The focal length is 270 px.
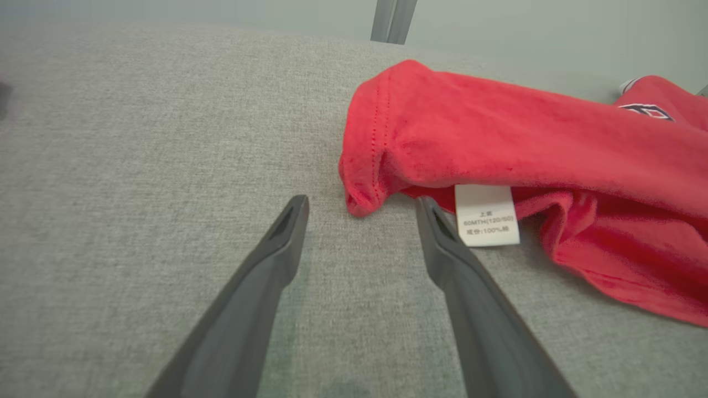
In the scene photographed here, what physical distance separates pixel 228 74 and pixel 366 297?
177 millimetres

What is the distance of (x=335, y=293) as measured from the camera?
108 millimetres

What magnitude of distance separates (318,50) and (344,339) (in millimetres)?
228

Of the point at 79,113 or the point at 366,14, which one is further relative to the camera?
the point at 366,14

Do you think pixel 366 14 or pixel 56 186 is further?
pixel 366 14

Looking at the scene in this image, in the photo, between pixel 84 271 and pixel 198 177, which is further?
pixel 198 177

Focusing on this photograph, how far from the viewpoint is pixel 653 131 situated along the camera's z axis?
5.37 inches

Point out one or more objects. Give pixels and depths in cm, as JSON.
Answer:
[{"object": "white care label", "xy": [487, 215], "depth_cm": 12.9}]

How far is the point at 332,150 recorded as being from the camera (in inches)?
6.07

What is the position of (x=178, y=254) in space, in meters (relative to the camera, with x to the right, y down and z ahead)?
(-0.071, 0.026, 0.108)

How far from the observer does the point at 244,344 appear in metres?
0.062

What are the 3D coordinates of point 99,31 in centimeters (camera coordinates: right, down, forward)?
(-21.5, -13.4, 21.5)

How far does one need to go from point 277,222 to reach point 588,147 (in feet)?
0.495

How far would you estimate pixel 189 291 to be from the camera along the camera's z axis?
0.101 m

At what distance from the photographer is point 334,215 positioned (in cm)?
12.9

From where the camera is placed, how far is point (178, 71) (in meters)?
0.186

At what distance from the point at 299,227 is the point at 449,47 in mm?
634

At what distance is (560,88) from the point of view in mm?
263
